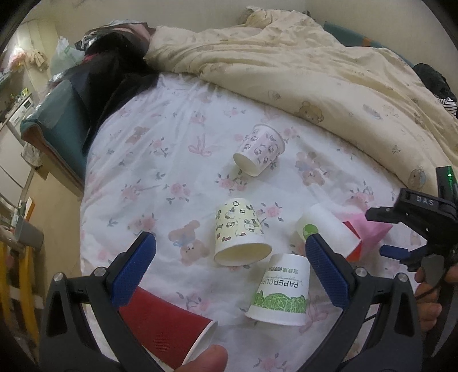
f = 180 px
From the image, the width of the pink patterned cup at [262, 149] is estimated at 60 millimeters.
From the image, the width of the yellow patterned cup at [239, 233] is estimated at 58 millimeters.
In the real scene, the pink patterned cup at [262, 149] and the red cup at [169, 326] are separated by 265 millimeters, point to point.
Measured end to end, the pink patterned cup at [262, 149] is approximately 87 millimeters.
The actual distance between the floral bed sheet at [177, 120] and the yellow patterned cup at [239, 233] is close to 312 millimeters.
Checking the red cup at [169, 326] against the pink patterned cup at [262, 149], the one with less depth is the red cup.
